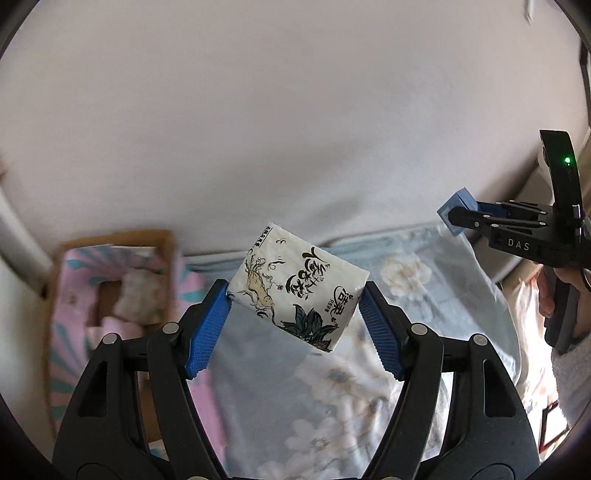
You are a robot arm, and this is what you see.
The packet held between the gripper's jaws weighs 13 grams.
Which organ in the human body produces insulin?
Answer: The pancreas
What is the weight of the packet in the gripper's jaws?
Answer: The packet weighs 13 grams.
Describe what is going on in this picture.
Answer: A black gripper with blue pads holds a white packet with dark printed lettering over a floral cloth, with an open box on the left and a person's hand holding another gripper on the right.
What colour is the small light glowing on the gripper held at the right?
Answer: The small glowing light is green.
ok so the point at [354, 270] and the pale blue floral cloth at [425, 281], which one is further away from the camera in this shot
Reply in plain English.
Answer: The pale blue floral cloth at [425, 281] is the more distant one.
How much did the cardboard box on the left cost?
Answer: Can't tell from the photo.
